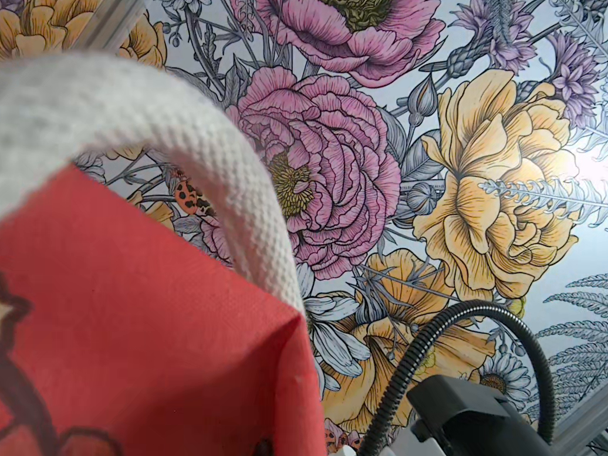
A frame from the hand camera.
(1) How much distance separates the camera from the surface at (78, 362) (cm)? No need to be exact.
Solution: roughly 7 cm
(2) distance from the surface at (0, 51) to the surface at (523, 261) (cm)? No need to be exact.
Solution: roughly 86 cm
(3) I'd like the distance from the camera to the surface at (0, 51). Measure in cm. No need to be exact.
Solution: roughly 51 cm
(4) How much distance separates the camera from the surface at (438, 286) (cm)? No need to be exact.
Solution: roughly 72 cm
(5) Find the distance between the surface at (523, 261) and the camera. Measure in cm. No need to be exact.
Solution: roughly 71 cm
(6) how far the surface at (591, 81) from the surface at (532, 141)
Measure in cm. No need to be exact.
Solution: roughly 12 cm
